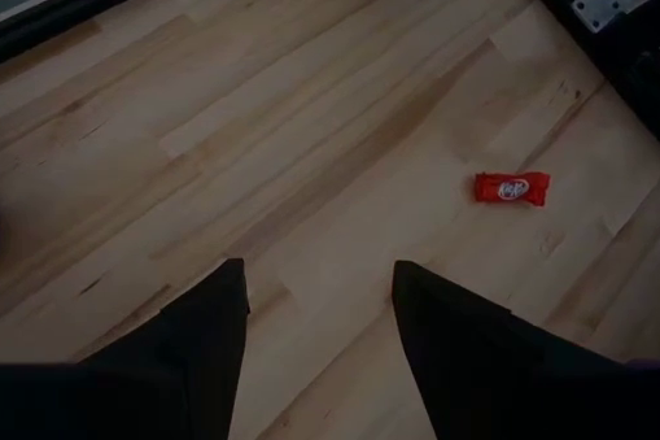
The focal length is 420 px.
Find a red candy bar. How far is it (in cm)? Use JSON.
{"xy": [498, 187], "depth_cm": 44.6}
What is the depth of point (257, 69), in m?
0.42
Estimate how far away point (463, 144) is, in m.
0.47
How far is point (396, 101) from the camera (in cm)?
45.6
